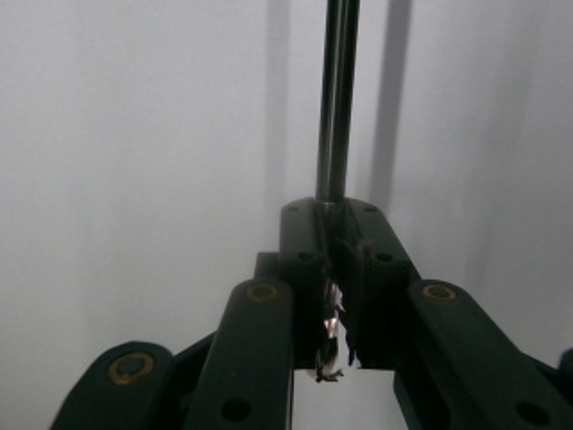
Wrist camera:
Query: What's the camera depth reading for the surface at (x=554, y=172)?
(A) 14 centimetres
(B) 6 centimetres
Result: A
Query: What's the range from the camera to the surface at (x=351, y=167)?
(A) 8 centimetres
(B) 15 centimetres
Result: B
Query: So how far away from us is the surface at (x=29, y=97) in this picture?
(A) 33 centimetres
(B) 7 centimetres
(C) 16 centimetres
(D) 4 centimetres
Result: C
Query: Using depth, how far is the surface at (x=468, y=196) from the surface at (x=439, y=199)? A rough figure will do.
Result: 1 centimetre.
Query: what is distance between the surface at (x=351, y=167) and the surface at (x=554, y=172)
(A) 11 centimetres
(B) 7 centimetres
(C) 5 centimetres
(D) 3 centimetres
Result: B
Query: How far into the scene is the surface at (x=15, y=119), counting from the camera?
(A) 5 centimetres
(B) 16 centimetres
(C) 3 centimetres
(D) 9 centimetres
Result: B
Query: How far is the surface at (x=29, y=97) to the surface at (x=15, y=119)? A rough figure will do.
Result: 1 centimetre.
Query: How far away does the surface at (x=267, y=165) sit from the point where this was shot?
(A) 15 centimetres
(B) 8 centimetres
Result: A
